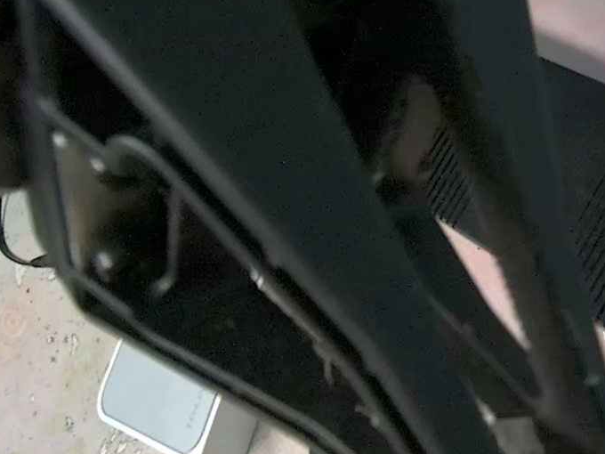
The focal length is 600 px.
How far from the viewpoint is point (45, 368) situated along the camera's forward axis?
1.239 feet

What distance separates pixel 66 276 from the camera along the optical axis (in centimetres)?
9.7

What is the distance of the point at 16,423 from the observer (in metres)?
0.378

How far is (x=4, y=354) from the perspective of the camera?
406 mm

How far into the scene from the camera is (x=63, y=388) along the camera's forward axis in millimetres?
363
